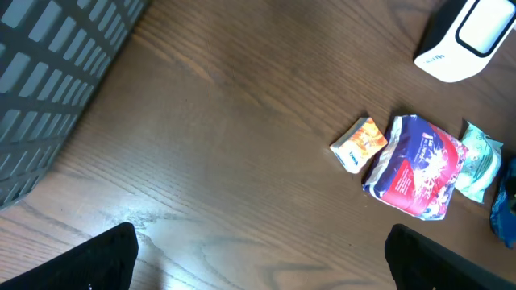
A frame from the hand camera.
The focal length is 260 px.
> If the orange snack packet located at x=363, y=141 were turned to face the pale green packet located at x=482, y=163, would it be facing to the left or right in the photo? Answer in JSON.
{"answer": "right"}
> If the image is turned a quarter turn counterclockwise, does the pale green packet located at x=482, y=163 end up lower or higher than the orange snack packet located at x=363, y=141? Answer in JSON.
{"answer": "higher"}
